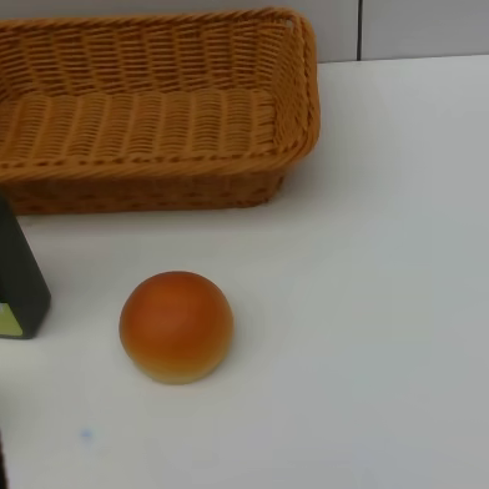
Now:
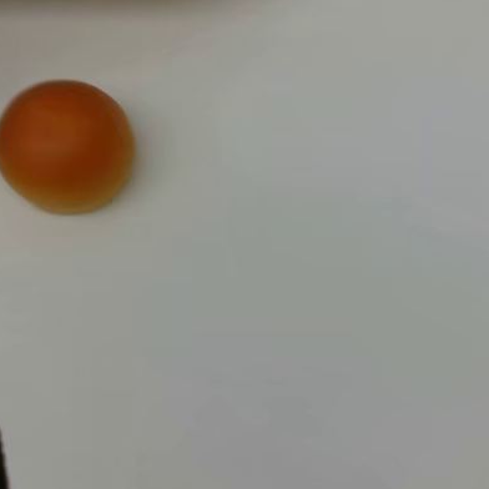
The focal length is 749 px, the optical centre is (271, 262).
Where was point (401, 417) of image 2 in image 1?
out of view
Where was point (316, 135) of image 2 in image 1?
[388, 313]
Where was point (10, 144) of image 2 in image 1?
[133, 320]
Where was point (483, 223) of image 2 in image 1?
out of view
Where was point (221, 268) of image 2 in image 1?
[309, 427]
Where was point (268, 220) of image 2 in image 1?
[350, 384]
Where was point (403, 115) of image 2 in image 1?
[465, 295]
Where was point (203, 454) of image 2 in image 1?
out of view
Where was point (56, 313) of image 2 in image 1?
[164, 468]
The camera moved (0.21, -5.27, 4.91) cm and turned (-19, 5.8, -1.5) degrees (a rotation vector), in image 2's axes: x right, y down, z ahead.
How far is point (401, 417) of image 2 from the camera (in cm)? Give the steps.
Same point in image 1: out of view, so can't triangulate
Estimated depth ≈ 34.9 cm
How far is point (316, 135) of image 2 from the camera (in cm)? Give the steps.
Same point in image 1: (388, 313)
Lens distortion: small
Without the rotation = (388, 313) rotated by (19, -5.8, 1.5) degrees = (315, 63)
Shift in y = 63 - 135 = -72 px
Pixels from centre = 63 - 262 = -199 px
Depth = (focal length · move down - pixels from centre · move ahead) / shift = (749 · (-5.27) - (-199) · 4.91) / (-72) = (-3947.23 - (-977.09)) / (-72) = -2970.14 / (-72) = 41.3 cm
